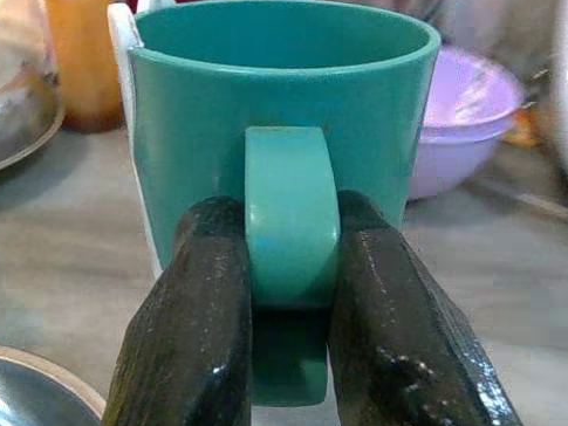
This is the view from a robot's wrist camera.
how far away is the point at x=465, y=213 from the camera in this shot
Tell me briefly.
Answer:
Roughly 29.9cm from the viewpoint.
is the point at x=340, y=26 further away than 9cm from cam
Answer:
yep
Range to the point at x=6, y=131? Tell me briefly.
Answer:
27.2cm.
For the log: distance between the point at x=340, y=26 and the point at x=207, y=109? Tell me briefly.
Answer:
Just about 8.2cm.
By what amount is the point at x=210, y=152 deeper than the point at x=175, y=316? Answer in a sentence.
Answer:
The point at x=210, y=152 is farther by 3.8cm.
